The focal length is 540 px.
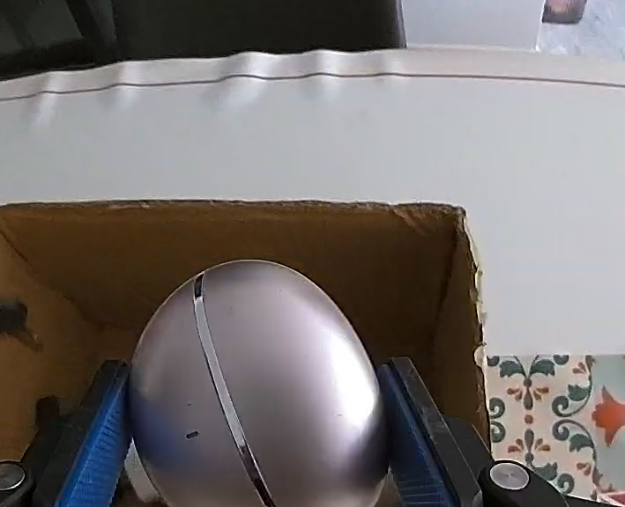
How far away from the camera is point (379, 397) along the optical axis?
0.105m

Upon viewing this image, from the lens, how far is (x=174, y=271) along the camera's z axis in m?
0.267

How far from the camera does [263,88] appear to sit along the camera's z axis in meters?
0.480

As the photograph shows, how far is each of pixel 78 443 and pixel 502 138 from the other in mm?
412

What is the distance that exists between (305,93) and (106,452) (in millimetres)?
422

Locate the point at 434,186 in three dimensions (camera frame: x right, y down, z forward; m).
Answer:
(0.093, -0.050, 0.405)

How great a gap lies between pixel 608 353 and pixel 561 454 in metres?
0.076

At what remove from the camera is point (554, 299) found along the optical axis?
0.346m

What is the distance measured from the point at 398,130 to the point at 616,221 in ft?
0.632

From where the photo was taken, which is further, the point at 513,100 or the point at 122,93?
the point at 122,93

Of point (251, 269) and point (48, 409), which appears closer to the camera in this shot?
point (251, 269)

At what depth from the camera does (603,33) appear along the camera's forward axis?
1556mm

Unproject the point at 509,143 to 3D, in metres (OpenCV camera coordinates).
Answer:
(0.163, -0.089, 0.420)

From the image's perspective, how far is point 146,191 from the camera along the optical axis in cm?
43.2

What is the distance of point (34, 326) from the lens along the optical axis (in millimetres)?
283

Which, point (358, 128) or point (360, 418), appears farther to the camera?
point (358, 128)

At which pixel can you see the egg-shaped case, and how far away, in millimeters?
(255, 410), 95 millimeters

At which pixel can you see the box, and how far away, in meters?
(35, 261), 0.274 meters

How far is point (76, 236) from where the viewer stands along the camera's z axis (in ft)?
0.811
